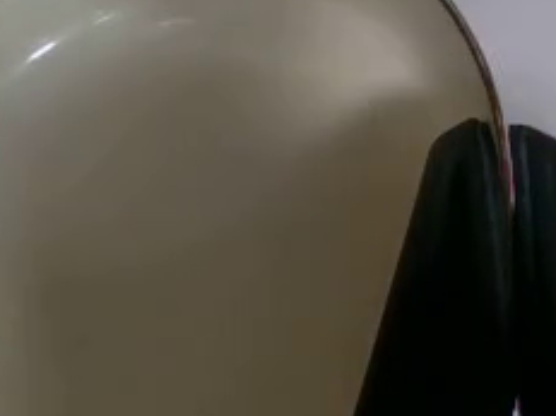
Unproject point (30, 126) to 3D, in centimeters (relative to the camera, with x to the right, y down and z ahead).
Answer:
(-4.9, -1.7, 17.4)

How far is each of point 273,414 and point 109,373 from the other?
3.5 centimetres

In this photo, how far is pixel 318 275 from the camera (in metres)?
0.149

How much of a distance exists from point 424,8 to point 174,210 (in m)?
0.065

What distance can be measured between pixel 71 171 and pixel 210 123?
0.031 metres

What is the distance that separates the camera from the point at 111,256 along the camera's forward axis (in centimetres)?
16.7

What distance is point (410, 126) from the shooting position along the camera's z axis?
0.467 ft

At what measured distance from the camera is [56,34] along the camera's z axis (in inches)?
6.82

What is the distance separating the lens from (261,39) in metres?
0.160

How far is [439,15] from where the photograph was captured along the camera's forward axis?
12.7 centimetres

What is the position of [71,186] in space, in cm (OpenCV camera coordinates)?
(-4.1, -0.5, 17.1)

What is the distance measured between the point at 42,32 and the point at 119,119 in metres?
0.024

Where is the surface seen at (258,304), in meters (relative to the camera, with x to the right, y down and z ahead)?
(-0.003, 0.018, 0.154)

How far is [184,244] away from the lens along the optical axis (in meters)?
0.162

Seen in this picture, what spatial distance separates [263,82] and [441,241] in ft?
0.249

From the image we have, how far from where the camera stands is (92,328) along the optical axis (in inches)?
6.52

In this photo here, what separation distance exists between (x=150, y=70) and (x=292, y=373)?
0.068 meters

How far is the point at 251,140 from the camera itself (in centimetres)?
15.9
